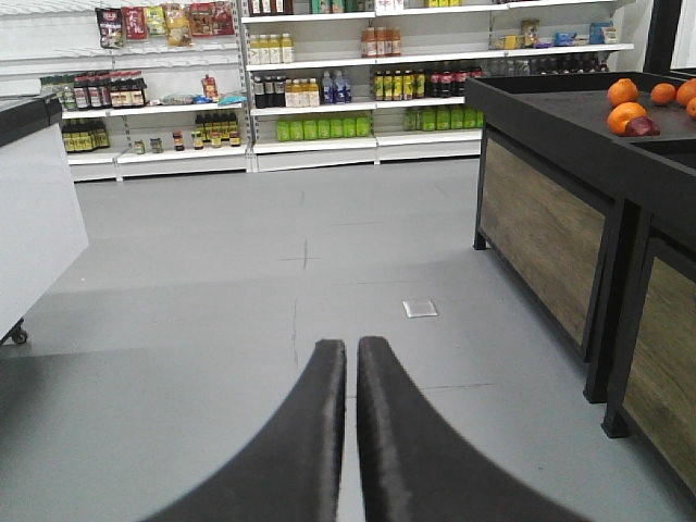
Question: what depth is point (302, 199) at
Answer: 3.30 metres

Question: Which is the closer of the two, point (470, 272) or point (298, 109)?
Answer: Point (470, 272)

Question: What's the range from the camera to point (518, 61)?
Answer: 3.98 metres

